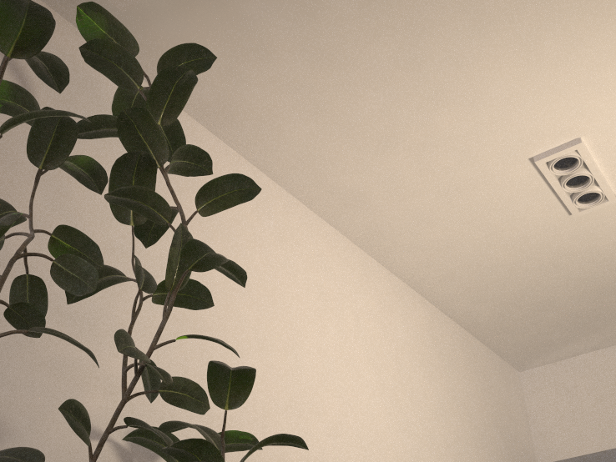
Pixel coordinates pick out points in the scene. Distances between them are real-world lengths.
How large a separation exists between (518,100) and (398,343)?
1.70 meters

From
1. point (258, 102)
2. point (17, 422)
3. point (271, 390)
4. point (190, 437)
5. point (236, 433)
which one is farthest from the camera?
point (258, 102)

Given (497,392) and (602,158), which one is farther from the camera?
(497,392)

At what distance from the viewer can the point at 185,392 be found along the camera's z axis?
75.3 inches

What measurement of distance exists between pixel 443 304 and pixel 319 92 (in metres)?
2.29

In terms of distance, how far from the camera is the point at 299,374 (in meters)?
3.48

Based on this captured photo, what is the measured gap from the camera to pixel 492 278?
193 inches

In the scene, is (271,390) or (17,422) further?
(271,390)

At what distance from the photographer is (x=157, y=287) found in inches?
81.2

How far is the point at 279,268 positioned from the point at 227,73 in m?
0.97

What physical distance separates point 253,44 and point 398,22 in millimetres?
612

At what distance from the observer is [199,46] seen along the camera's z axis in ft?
8.42

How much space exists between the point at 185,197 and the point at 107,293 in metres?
0.72

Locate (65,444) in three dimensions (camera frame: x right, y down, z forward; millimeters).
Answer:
(-751, 661, 2291)

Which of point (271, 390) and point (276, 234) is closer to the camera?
point (271, 390)

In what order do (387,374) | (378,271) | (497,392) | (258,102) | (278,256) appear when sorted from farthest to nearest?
(497,392) > (378,271) > (387,374) > (278,256) > (258,102)

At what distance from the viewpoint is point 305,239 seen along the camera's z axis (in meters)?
4.01

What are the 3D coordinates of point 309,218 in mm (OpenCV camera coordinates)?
(8, -70, 4124)

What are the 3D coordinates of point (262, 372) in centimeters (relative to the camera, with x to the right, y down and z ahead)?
(-20, 63, 325)

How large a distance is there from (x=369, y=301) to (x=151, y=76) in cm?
184

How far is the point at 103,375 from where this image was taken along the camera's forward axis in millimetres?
2517

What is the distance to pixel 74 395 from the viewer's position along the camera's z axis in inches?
94.1

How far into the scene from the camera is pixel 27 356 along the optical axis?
2306mm
